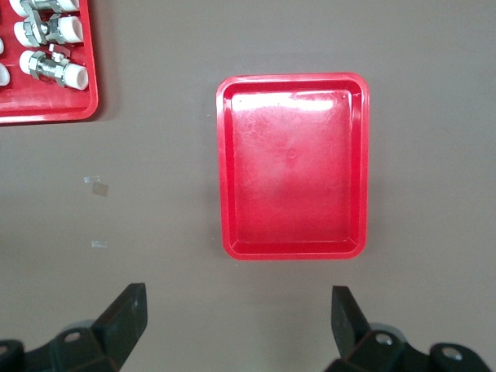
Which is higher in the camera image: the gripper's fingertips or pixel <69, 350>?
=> The gripper's fingertips are higher in the camera image.
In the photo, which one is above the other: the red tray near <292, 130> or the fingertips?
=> The red tray near <292, 130> appears above the fingertips in the photo.
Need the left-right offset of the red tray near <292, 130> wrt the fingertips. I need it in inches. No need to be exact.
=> The side offset from the fingertips to the red tray near <292, 130> works out to 3 inches to the right.
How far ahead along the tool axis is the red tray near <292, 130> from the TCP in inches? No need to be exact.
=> Only counting the approach direction, the red tray near <292, 130> is forward of the fingertip plane by 17 inches.
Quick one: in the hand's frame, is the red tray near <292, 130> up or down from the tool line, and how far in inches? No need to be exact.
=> The gripper's vertical error to the red tray near <292, 130>, expressed in its own frame, is 4 inches up.
